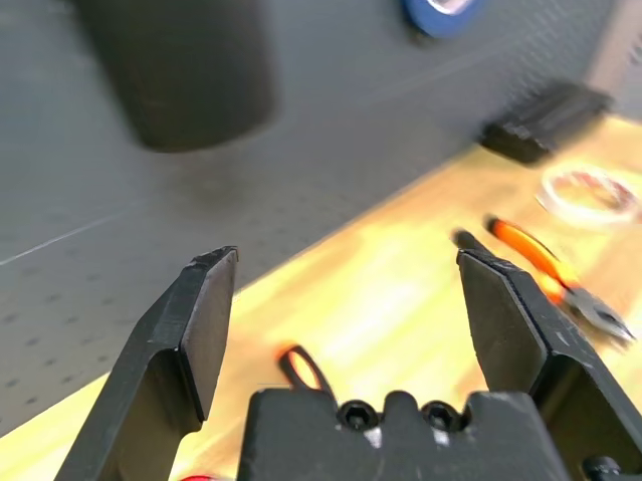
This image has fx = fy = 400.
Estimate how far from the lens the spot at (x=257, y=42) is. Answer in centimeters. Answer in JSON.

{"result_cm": 13.3}

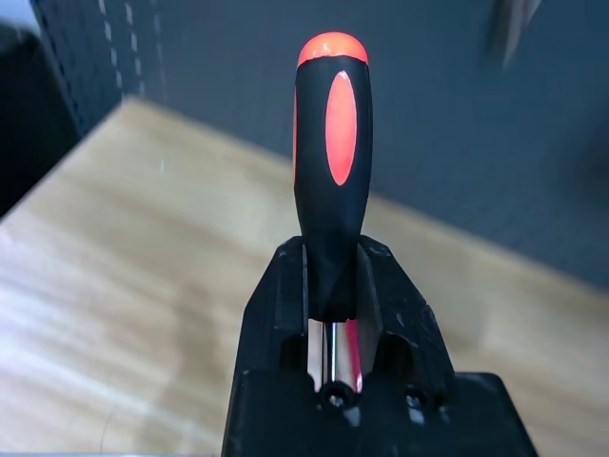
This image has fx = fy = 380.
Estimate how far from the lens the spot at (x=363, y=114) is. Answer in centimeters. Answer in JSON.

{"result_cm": 11.2}

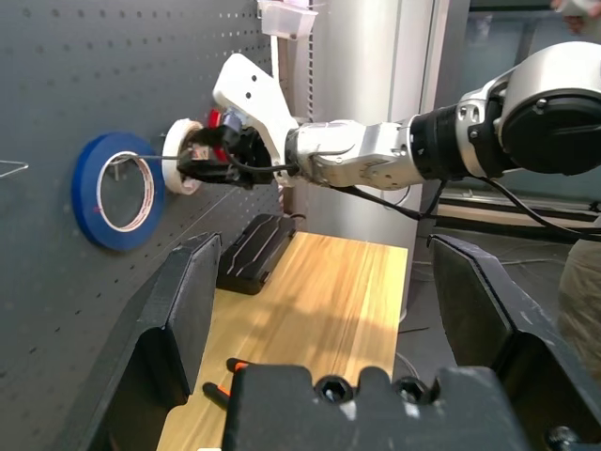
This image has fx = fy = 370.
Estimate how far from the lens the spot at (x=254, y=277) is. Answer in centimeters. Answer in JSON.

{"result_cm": 56.5}

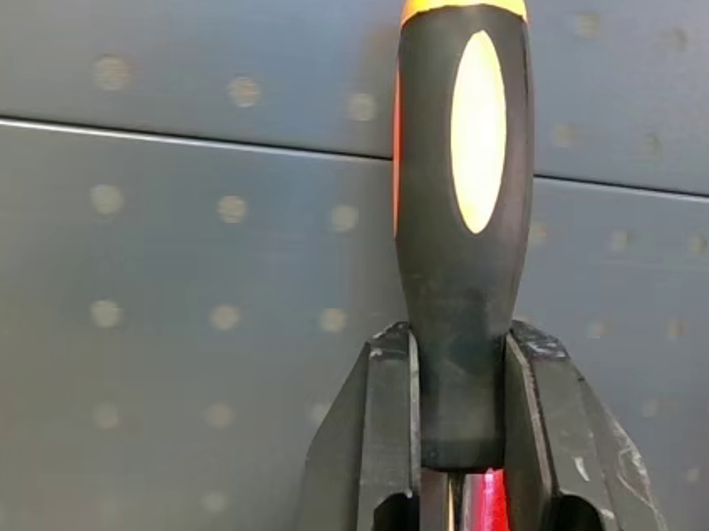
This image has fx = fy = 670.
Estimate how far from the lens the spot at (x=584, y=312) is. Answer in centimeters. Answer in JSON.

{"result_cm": 17.0}

